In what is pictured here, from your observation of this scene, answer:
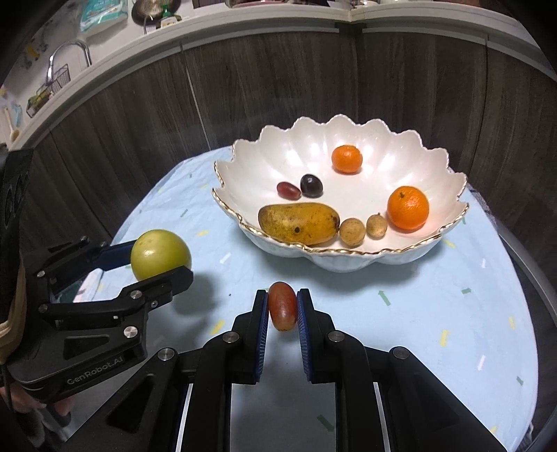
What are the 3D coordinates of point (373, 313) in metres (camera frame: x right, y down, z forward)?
(0.074, 0.061, 0.157)

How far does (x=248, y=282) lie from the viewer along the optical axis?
196 millimetres

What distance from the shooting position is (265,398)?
122mm

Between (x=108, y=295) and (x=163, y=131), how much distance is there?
38.6cm

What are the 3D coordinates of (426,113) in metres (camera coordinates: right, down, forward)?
(0.307, -0.266, 0.320)

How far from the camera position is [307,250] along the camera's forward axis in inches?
5.42

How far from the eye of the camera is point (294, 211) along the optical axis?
0.18 metres

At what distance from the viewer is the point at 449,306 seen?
0.14 metres

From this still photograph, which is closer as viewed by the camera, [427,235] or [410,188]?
[427,235]

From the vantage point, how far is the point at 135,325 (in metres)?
0.08

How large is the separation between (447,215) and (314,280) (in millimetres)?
140

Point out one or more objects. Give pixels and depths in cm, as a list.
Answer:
- small red oval fruit (283, 306): 11.3 cm
- pale blue cloth (435, 313): 14.1 cm
- white scalloped bowl (453, 195): 16.3 cm
- mango (299, 223): 17.6 cm
- dark plum (311, 185): 24.6 cm

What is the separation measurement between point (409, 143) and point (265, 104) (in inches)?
14.12

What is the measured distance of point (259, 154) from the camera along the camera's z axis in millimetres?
285

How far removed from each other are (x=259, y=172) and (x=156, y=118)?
32.9cm

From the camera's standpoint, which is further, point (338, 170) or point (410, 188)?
point (338, 170)

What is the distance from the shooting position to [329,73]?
43.2 centimetres

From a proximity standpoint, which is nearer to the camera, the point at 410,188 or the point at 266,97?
the point at 410,188
